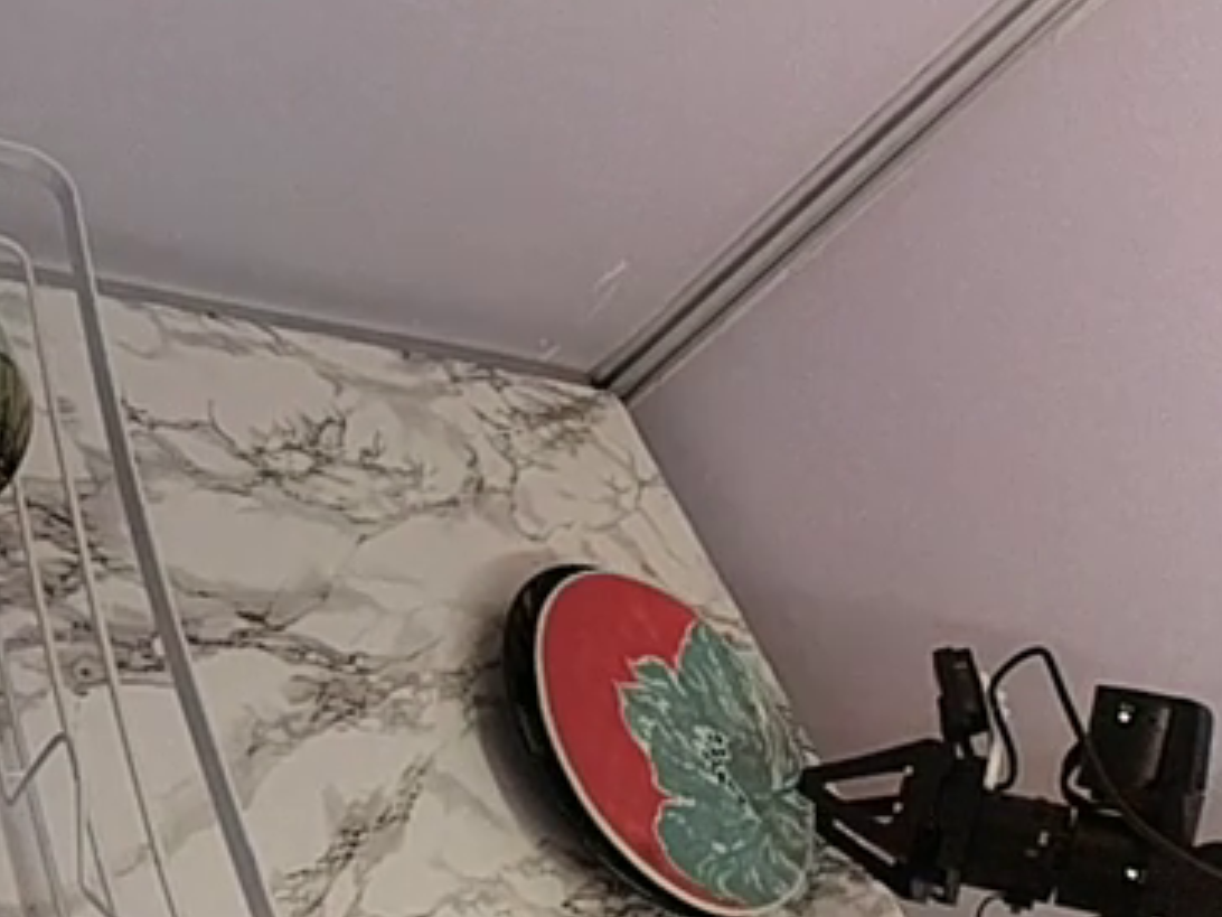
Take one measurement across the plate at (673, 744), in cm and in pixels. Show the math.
Physical span ≈ 21.6 cm
Opposite edges: (565, 569), (769, 908)
Apparent span = √((769 − 565)² + (908 − 569)²) = 396 px
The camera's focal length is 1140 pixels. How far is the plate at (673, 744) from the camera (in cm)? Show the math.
Depth = focal length × physical span / apparent span = 1140 × 21.6 / 396 = 62.2 cm
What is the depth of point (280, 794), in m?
0.447
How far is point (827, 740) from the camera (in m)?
0.814
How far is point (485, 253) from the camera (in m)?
0.730
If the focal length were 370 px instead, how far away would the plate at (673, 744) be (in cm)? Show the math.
Depth = focal length × physical span / apparent span = 370 × 21.6 / 396 = 20.2 cm
